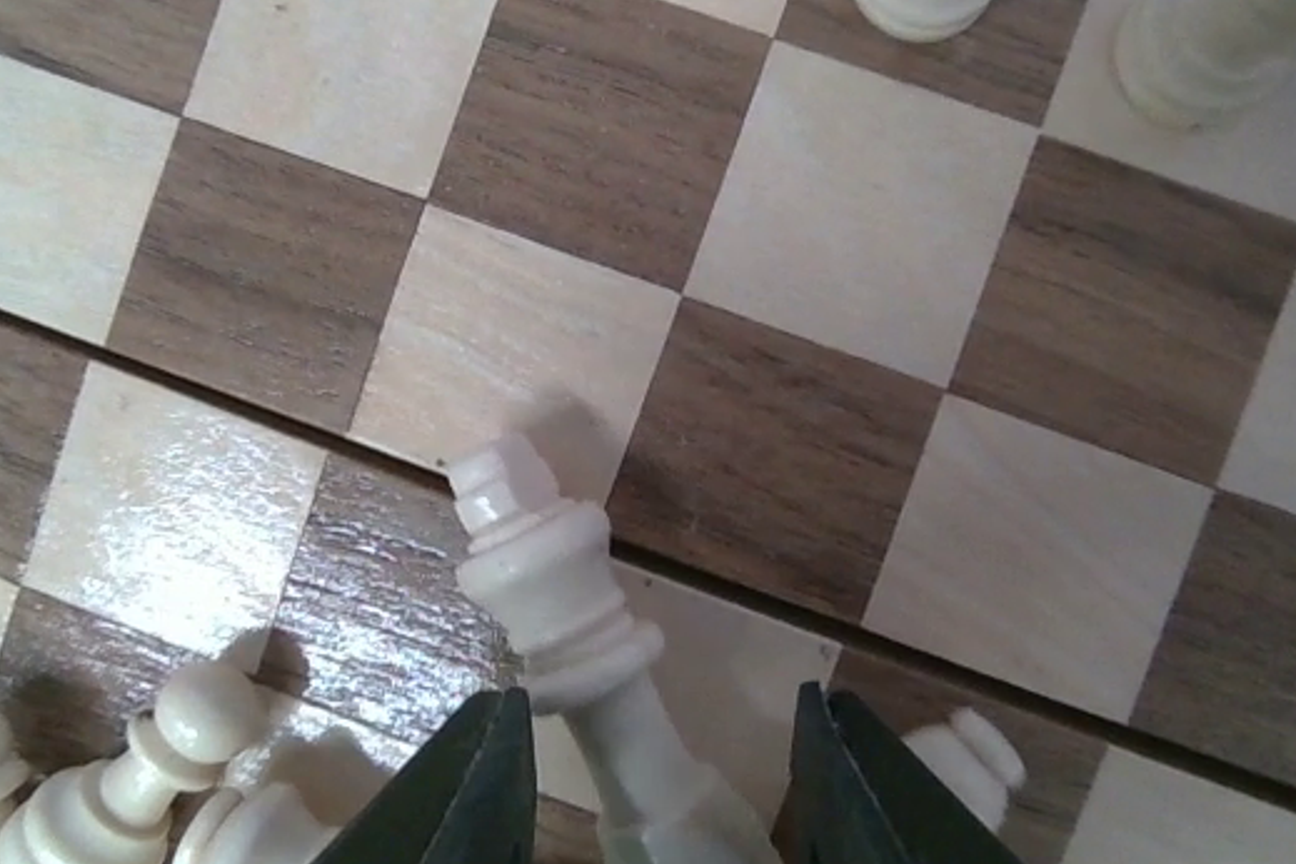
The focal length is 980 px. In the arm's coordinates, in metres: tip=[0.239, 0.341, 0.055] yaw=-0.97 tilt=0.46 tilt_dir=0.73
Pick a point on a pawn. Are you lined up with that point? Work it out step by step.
Pawn: at (81, 847)
Spot straight below the gripper: (660, 748)
Offset right in the picture ≈ -0.061 m
Offset up in the picture ≈ -0.013 m
Picture right, in the arm's axes = (cos(yaw), sin(yaw)) = (cos(-0.97), sin(-0.97)) = (0.565, -0.825)
Picture up, in the arm's axes = (-sin(yaw), cos(yaw)) = (0.825, 0.565)
Move = offset right × picture right + offset up × picture up = -0.061 × (0.565, -0.825) + (-0.013) × (0.825, 0.565) = (-0.045, 0.043) m
Goal = tip + move = (0.239, 0.341) + (-0.045, 0.043) = (0.194, 0.384) m
Length of the move = √((-0.045)² + 0.043²) = 0.062 m
Lined up (within 0.02 m)? 0.062 ≥ 0.02, so no
